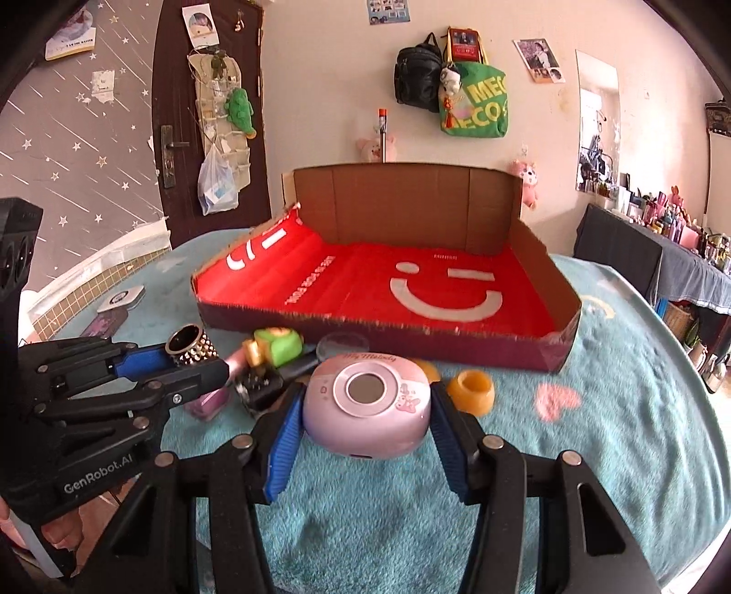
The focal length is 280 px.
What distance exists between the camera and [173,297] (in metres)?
0.35

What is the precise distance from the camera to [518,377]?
0.679 feet

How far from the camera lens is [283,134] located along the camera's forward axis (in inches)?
50.35

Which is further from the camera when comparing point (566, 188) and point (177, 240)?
point (566, 188)

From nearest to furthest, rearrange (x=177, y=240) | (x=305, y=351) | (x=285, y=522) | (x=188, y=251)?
(x=285, y=522) → (x=305, y=351) → (x=188, y=251) → (x=177, y=240)

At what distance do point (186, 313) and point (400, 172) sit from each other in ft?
1.18

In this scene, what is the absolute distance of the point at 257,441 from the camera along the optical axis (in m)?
0.07

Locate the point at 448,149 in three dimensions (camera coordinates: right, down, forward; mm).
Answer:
(407, -833, 1170)

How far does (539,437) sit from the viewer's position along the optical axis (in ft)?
0.51

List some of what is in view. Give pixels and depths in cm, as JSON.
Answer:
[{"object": "orange cup", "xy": [471, 391], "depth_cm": 18.5}, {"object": "red smiley floor", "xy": [411, 283], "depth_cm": 33.6}, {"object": "pink round case", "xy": [366, 407], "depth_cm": 9.7}, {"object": "pink polish bottle", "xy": [210, 400], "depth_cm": 18.0}, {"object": "green-yellow toy", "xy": [274, 347], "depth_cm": 20.6}, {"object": "dark bottle", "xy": [261, 389], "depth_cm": 18.6}]

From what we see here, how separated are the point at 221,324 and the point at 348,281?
6.31 inches

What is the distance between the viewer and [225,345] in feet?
0.83

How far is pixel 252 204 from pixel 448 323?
4.722 ft

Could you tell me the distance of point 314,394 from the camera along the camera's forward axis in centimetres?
10.2

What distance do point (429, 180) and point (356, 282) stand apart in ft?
0.64

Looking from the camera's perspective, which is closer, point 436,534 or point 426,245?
point 436,534

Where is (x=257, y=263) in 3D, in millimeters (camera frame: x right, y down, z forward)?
(-144, -72, 348)

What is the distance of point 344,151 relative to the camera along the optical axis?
128.8 cm
